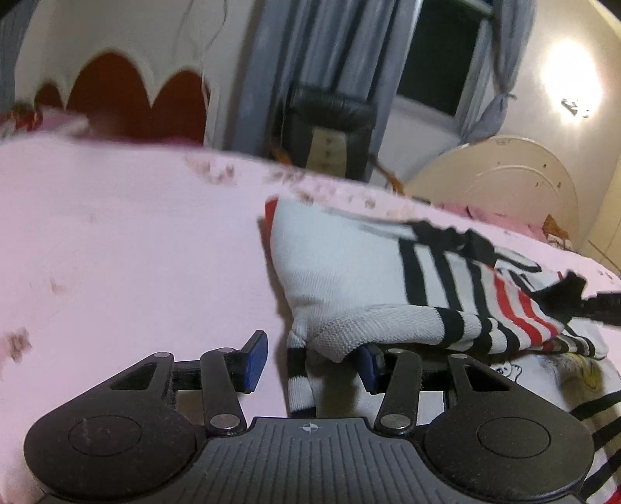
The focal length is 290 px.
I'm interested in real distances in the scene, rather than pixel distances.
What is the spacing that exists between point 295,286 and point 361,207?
0.219 meters

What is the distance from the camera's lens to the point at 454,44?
3.987 feet

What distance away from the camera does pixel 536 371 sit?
0.187m

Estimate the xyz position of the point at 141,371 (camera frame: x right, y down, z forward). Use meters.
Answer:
(-0.058, 0.034, 0.082)

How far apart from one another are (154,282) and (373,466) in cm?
18.5

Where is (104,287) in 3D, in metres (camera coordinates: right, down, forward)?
(-0.146, 0.012, 0.168)

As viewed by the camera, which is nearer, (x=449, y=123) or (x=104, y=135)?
(x=104, y=135)

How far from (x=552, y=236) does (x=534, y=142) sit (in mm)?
782

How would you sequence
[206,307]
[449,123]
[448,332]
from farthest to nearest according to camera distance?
[449,123]
[206,307]
[448,332]

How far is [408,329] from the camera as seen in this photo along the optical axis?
142 millimetres

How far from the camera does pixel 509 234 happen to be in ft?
1.605

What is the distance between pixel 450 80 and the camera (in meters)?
1.367

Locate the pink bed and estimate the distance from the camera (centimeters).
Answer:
[136, 240], 21.3 centimeters

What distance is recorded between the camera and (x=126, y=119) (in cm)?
121.9

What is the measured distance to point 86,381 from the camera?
114 millimetres

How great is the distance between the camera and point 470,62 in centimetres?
128.5

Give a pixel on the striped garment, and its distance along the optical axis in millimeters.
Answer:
(349, 279), 196 millimeters

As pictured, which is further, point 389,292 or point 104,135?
point 104,135

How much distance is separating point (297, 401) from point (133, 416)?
9.5 centimetres
